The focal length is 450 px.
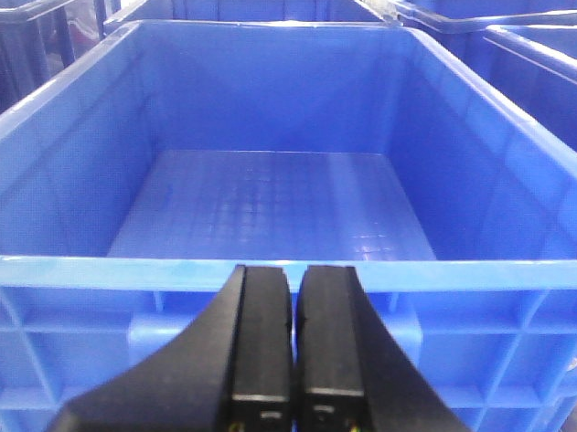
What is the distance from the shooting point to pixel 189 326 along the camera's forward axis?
88mm

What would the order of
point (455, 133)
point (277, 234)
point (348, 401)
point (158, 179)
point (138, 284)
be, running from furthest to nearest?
1. point (158, 179)
2. point (277, 234)
3. point (455, 133)
4. point (138, 284)
5. point (348, 401)

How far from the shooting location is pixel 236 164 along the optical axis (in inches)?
21.26

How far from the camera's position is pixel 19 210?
253mm

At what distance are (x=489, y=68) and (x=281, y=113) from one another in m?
0.25

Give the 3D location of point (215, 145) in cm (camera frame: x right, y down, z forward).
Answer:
(-9.2, -8.8, 56.0)

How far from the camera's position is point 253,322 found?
0.09m

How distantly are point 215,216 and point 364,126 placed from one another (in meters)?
0.22

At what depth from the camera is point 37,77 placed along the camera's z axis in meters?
0.56

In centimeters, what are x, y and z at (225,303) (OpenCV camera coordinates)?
(-1.4, 1.9, 9.7)

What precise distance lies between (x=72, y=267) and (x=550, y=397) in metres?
0.20

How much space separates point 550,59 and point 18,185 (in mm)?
452

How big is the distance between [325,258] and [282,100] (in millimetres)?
220

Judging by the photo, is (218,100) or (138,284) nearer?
(138,284)

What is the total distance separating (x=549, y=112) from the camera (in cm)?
43.3

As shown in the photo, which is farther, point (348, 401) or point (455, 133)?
point (455, 133)

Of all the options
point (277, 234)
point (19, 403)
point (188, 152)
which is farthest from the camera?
point (188, 152)

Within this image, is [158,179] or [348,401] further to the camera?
[158,179]

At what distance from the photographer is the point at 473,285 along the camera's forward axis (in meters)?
0.16

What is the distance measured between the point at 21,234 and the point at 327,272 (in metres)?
0.21

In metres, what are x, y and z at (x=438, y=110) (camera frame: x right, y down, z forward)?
(0.132, -0.093, 0.398)

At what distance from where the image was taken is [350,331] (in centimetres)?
9.1

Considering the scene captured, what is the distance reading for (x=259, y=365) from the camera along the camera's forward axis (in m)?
0.08
